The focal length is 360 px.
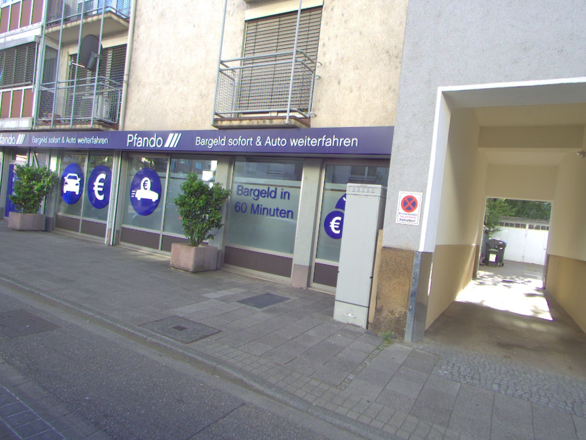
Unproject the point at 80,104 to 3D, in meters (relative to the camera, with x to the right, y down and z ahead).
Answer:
(-5.65, -2.96, 10.08)

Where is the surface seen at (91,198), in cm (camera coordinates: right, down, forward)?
(-577, -58, 1077)

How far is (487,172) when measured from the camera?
1300 cm

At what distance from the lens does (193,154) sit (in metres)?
8.54

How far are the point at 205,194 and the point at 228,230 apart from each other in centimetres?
101

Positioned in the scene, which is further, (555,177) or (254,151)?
(555,177)

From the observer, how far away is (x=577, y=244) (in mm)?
7381

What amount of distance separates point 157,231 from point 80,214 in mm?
3325

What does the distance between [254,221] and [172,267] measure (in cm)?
194

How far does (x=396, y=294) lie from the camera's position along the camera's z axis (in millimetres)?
4542

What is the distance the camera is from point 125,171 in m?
10.00

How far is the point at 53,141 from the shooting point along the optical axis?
10.9 meters

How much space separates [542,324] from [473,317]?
51.0 inches

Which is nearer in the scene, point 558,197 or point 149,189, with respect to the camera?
point 149,189

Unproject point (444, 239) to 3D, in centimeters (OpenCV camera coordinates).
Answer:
(246, 31, 572)

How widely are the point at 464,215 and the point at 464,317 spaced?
2.50 meters

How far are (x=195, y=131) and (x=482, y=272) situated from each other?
45.9 feet

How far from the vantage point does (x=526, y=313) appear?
23.6 feet

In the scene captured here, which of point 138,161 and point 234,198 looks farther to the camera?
point 138,161

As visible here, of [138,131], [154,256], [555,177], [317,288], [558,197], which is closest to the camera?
[317,288]

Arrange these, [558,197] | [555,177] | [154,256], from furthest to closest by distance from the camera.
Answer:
[555,177], [558,197], [154,256]

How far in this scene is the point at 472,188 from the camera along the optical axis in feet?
29.0

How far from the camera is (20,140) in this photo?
11.9 m
